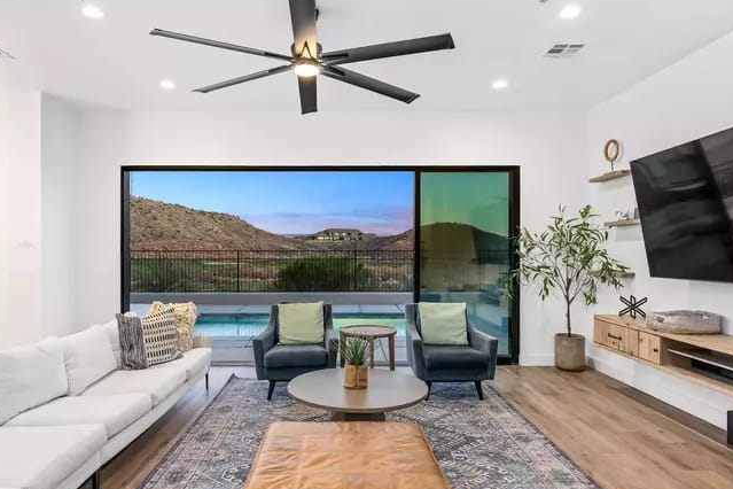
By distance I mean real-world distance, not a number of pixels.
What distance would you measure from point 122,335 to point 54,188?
2395mm

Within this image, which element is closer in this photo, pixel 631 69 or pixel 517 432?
pixel 517 432

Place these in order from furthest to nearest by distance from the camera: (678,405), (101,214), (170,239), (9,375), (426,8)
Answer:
(170,239) > (101,214) > (678,405) > (426,8) > (9,375)

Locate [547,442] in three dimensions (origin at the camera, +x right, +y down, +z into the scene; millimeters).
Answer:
(1272, 1401, 3238)

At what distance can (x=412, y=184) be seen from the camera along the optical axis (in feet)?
18.3

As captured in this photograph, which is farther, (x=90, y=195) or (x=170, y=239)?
(x=170, y=239)

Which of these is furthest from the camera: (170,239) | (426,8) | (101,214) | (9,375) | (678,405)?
(170,239)

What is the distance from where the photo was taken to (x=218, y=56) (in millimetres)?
3852

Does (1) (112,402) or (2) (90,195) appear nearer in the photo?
(1) (112,402)

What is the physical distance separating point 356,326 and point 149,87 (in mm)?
3218

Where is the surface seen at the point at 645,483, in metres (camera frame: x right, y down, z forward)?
(1.62, 1.40, 2.70)

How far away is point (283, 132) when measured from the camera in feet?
17.7

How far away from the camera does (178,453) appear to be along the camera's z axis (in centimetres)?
291

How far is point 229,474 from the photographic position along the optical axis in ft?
8.73

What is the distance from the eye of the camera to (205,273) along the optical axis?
35.3 ft

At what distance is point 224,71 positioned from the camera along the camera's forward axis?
4178 mm

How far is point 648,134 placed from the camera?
14.9 feet

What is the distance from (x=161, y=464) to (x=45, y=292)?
3.00 meters

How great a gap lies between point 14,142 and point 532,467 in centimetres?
565

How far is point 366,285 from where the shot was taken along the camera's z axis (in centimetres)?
1078

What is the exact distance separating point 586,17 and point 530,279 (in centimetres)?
297

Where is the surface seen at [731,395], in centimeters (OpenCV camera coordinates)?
(234, 98, 304)

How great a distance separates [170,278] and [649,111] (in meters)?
9.85
